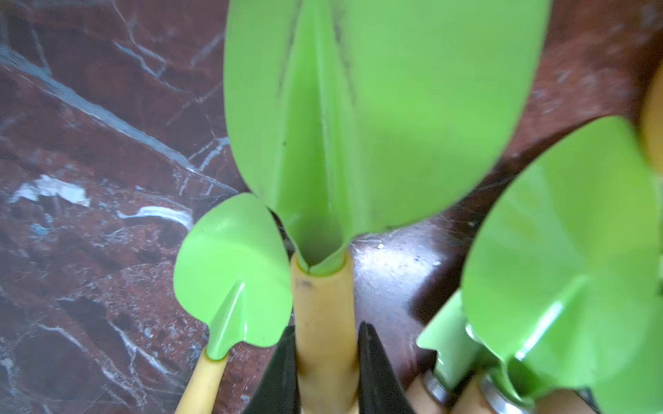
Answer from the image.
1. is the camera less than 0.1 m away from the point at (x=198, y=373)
no
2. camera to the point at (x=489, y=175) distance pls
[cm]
about 10.7 cm
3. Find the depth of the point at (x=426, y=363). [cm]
about 14.6 cm
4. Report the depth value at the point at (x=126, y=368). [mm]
about 181 mm
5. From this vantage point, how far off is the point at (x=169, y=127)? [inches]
about 4.6 in
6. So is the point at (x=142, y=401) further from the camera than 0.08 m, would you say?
yes
